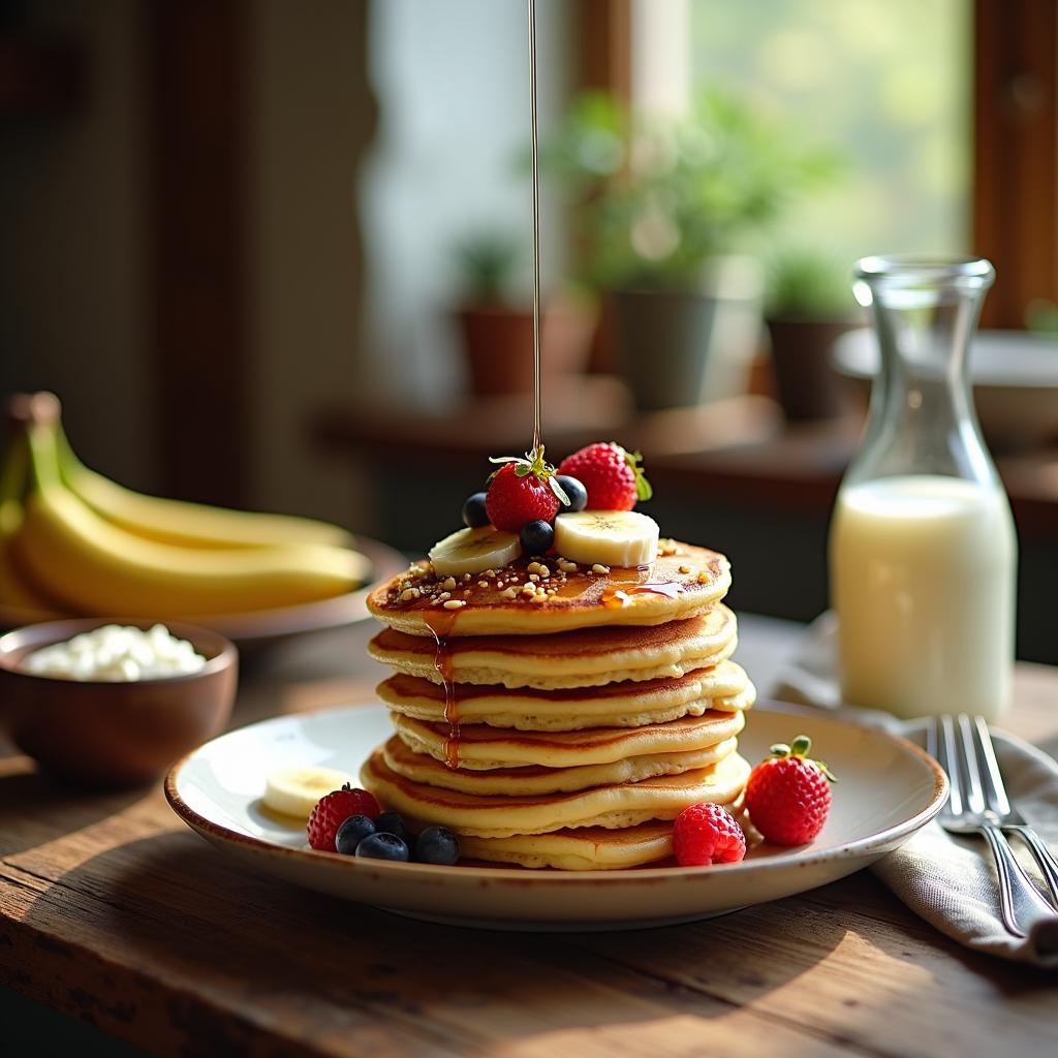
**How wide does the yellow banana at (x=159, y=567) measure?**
33 mm

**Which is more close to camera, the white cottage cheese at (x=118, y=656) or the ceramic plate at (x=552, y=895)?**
The ceramic plate

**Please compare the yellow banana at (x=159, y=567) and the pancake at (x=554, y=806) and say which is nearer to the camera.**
The pancake

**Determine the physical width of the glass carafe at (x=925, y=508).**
69 mm

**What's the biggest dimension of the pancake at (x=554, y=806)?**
118 mm

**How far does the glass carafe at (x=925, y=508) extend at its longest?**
184 mm

